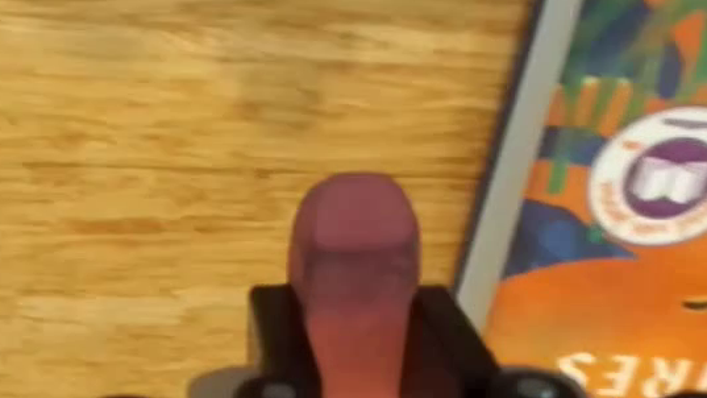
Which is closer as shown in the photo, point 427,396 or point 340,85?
point 427,396

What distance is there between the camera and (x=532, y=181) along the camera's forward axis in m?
0.25

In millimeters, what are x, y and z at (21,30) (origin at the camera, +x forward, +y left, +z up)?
(248, 88, 45)

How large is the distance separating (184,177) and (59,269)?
5.2 centimetres

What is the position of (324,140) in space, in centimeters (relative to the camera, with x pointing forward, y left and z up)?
(27.5, 0.9, 1.6)

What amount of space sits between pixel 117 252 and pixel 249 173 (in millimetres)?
49

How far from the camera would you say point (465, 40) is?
26.5 cm

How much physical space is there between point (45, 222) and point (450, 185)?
120 mm

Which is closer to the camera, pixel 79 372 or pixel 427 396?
pixel 427 396

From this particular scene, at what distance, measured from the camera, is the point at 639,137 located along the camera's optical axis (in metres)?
0.25

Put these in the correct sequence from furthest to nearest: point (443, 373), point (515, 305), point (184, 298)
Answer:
point (184, 298) → point (515, 305) → point (443, 373)

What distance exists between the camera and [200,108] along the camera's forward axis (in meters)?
0.27

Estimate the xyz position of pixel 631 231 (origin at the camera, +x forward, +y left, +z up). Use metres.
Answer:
(0.260, -0.068, -0.009)

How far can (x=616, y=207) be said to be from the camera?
256 mm

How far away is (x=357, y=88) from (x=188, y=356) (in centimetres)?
10.7

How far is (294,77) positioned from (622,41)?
3.20 inches

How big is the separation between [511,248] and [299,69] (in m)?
0.07

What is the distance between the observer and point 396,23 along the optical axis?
0.853 ft

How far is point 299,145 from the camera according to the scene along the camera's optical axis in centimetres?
27.6

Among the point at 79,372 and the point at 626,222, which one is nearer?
the point at 626,222

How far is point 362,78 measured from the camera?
10.50 inches

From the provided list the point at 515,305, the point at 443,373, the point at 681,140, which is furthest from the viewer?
the point at 515,305

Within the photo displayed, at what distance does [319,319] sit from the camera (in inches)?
6.53
